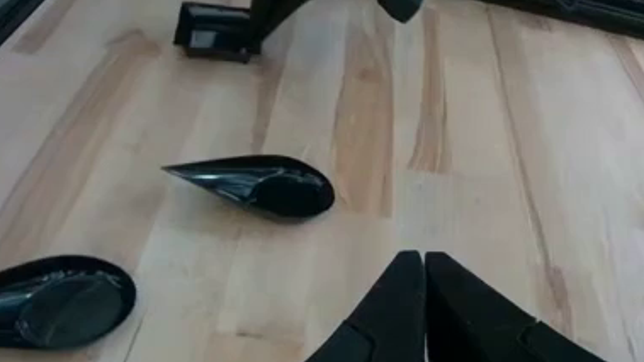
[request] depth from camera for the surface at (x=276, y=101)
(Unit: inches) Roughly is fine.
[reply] Its depth is about 16 in.
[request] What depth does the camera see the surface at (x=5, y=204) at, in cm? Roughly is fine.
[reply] 31 cm or so.
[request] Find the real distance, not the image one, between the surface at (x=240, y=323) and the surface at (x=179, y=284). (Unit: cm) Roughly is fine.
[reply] approx 4 cm
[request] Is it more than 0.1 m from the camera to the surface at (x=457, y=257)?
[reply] yes
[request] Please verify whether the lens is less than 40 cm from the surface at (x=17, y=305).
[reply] yes
